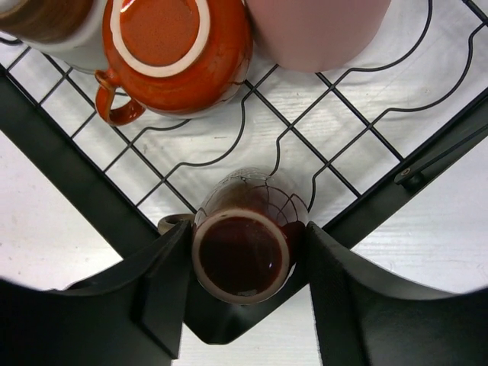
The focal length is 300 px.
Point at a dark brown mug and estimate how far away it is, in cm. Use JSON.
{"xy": [249, 223], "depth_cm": 12.1}
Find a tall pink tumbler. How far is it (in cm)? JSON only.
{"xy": [309, 36], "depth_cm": 14.5}
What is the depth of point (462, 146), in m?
0.151
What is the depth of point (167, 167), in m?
0.238
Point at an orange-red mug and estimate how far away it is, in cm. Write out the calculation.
Location: (178, 55)
Edges: (109, 62), (248, 62)
Size in pixels = 248 - 109 = 139 px
Real size ≈ 7.2 cm
Distance from the camera = focal length × real size / size in pixels = 300 × 7.2 / 139 = 15.5 cm
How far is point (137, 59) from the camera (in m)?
0.146
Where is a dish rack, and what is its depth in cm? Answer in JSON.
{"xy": [363, 133], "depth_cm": 19.2}
